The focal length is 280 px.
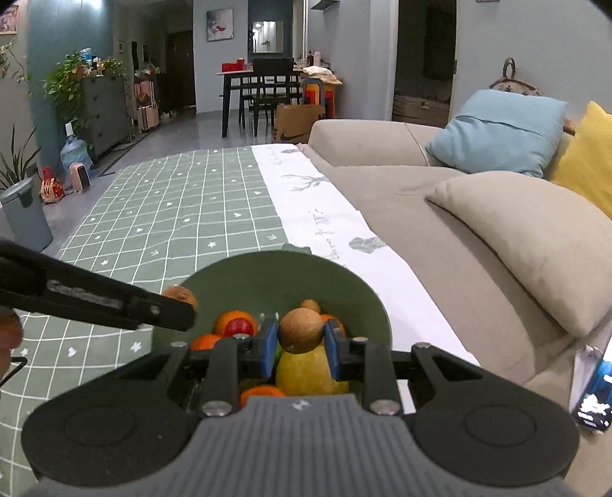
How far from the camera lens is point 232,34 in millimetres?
3536

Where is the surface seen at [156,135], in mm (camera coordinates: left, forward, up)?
(1999, 3326, 1692)

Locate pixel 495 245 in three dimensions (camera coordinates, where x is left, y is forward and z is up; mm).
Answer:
(-322, 400, 21)

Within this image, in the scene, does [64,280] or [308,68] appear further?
[308,68]

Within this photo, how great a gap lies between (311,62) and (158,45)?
3643mm

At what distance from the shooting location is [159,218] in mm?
525

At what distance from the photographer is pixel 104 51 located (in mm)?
2413

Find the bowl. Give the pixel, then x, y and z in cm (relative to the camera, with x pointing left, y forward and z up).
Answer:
(245, 275), at (6.0, 29.9, -1.9)

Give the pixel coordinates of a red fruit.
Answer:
[239,327]

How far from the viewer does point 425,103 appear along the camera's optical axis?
290.2cm

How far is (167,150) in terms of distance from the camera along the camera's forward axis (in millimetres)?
2577

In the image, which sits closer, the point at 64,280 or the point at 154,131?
the point at 64,280

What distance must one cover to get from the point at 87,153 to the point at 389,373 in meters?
2.847

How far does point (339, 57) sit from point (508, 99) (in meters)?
2.311

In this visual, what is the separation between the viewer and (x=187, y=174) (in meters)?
0.721

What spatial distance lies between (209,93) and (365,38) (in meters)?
3.135

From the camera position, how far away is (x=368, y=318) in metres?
0.249

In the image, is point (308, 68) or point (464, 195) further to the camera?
point (308, 68)

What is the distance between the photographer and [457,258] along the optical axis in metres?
0.426
